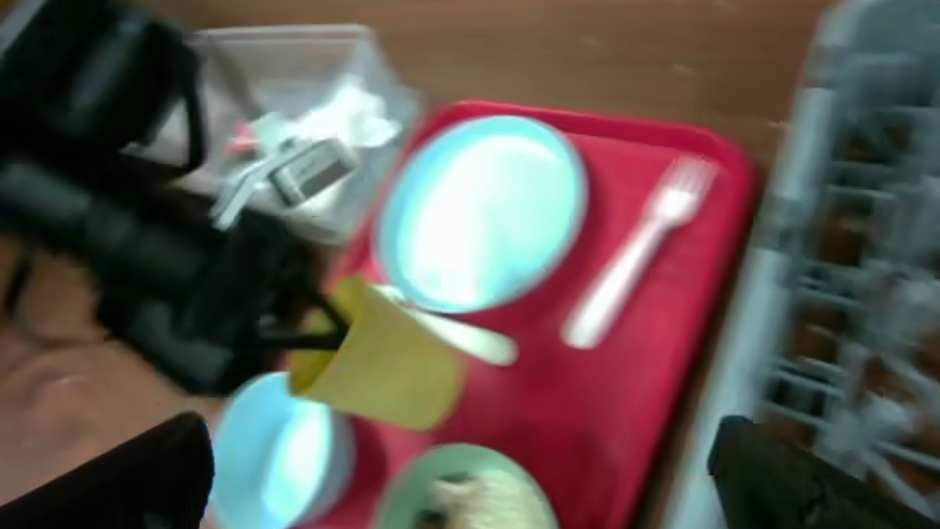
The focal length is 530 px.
Tell me the x, y, z offset in millimetres from the gripper's fingertips to the cup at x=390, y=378, along camera axes x right, y up, z backward.

[-43, -44, -220]

